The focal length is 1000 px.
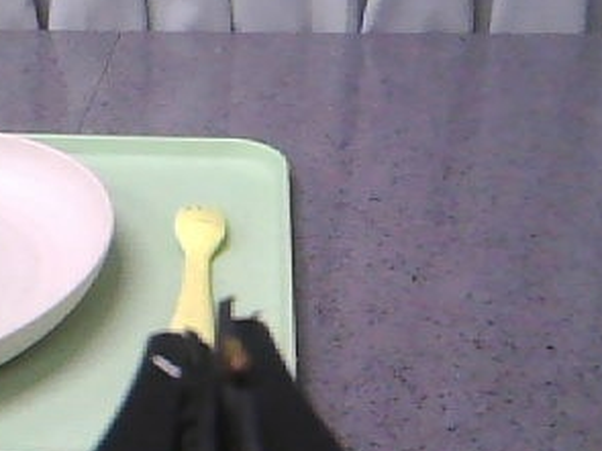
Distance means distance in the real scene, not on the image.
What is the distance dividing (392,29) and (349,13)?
37 mm

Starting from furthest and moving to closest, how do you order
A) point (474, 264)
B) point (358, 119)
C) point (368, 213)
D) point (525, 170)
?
point (358, 119) → point (525, 170) → point (368, 213) → point (474, 264)

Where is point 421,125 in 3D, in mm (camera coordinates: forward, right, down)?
(643, 76, -63)

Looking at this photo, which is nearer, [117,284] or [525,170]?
[117,284]

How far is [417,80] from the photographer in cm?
71.0

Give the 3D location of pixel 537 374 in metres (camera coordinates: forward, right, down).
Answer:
(0.427, 0.094, 0.059)

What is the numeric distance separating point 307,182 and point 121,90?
18.0 cm

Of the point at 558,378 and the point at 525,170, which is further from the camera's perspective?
the point at 525,170

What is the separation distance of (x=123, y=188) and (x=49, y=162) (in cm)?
5.0

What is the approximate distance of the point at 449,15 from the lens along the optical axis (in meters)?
0.82

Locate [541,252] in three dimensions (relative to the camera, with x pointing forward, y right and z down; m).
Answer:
(0.512, 0.116, 0.012)

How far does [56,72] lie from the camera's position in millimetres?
705

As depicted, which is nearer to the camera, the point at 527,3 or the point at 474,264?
the point at 474,264

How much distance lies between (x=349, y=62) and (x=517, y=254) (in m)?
0.27

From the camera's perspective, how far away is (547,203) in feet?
1.83

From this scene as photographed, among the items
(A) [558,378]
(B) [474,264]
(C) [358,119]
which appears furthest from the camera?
(C) [358,119]

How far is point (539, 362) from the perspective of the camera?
0.43m

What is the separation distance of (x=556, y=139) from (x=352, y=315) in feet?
0.78

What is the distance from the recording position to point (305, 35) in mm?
792

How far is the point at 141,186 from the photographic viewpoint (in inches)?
21.64

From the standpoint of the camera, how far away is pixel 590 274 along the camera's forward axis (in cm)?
49.7

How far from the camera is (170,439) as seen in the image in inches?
3.49

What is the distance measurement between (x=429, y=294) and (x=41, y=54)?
0.40 meters
